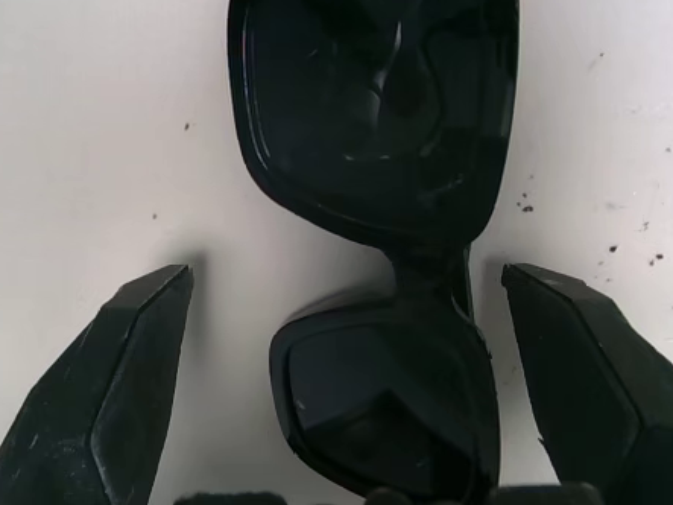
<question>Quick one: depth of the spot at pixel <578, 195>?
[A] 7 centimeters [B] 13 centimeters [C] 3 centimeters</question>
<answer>[B] 13 centimeters</answer>
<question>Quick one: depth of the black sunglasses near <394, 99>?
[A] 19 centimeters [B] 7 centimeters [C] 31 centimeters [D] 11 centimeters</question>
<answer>[D] 11 centimeters</answer>
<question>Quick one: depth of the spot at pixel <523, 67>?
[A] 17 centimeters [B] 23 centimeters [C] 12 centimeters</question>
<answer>[C] 12 centimeters</answer>
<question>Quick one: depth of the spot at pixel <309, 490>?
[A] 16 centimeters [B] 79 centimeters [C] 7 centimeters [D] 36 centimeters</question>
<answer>[A] 16 centimeters</answer>
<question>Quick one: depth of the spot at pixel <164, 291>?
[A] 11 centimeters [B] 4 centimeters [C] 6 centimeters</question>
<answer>[A] 11 centimeters</answer>
